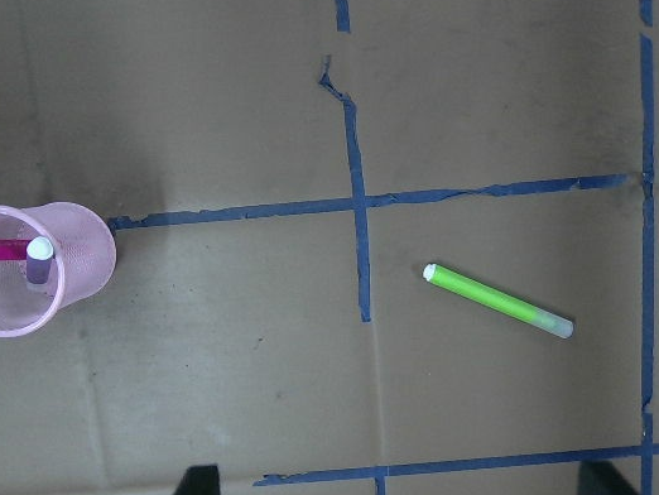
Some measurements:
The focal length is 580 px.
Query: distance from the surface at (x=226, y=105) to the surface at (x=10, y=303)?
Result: Roughly 22.2 centimeters.
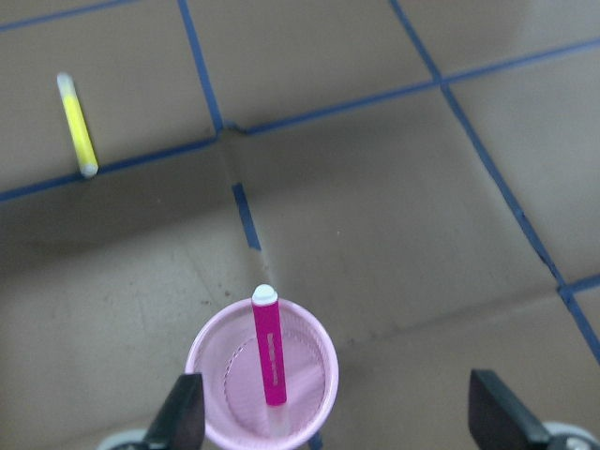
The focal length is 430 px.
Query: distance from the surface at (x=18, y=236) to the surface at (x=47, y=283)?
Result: Roughly 5.9 centimeters.
